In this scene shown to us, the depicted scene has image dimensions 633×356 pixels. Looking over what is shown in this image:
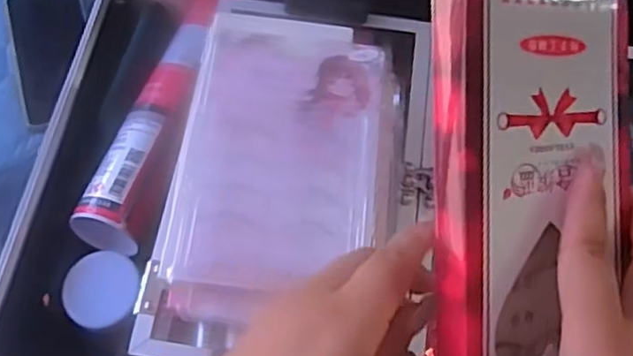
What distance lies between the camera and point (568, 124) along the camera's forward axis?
0.27 m

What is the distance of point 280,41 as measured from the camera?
40.1 cm

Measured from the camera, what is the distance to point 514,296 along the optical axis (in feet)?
0.97

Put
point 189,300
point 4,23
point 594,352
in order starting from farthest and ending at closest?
point 4,23
point 189,300
point 594,352

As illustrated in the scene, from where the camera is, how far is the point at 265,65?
38.9 cm

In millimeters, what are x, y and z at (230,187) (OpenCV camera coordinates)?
(-46, 5, 353)

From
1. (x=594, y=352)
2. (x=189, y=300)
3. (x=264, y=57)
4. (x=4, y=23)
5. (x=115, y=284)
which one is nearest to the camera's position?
(x=594, y=352)

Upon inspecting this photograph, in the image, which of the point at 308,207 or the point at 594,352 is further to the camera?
the point at 308,207

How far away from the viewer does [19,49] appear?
0.67 metres

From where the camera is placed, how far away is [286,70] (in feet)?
1.27

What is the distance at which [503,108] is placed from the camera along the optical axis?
251 millimetres

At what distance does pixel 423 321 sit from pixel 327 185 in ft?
0.36

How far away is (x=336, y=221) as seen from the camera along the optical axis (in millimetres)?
352

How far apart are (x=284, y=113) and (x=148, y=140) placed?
15.2 cm

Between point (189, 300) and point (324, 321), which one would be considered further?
point (189, 300)

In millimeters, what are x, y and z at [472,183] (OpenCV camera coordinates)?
(57, 2, 250)

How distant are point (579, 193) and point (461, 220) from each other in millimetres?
50

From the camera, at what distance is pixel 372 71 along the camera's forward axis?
0.39 m

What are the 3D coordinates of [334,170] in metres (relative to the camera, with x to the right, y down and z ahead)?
(0.010, -0.004, 0.363)

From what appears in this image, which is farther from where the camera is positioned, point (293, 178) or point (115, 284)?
point (115, 284)

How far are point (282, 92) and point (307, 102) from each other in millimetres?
15

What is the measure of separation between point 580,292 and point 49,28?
0.61m

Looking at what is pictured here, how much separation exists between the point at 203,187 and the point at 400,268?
0.14 m
